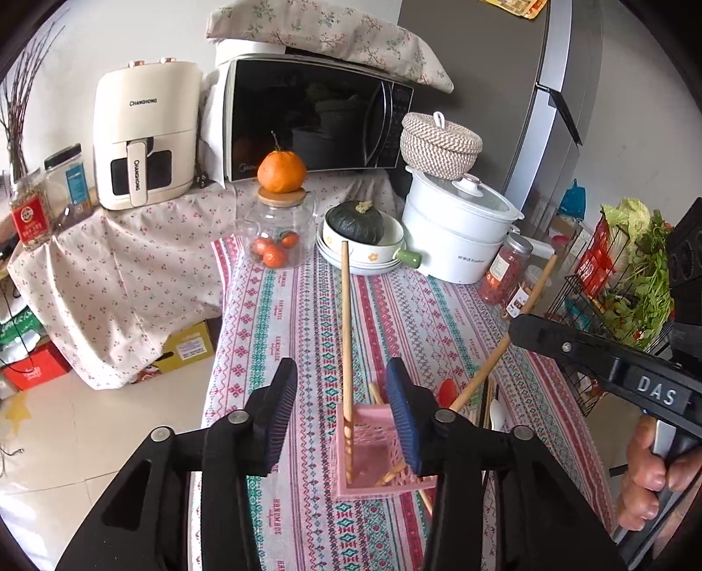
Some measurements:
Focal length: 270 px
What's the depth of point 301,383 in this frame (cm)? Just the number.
32.2
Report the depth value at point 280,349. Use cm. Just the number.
35.4
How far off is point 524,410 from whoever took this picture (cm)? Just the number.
32.5
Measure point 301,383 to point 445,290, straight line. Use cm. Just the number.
34.4
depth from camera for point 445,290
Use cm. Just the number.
51.7
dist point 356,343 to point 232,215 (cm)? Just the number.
39.8
